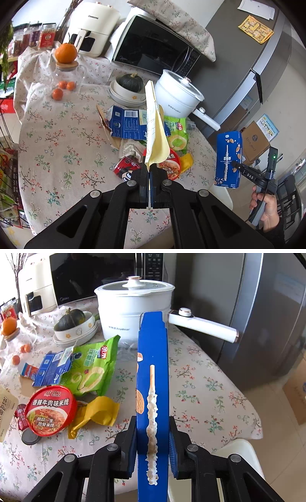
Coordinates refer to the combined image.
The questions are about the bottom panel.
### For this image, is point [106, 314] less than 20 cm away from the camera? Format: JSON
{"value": false}

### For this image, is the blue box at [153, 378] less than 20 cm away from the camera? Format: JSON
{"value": true}

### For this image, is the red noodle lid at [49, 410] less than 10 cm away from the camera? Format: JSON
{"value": false}

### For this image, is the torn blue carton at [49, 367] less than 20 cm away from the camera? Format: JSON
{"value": false}

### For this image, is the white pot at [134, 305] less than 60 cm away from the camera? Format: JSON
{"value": true}

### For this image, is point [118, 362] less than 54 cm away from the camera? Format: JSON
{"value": true}

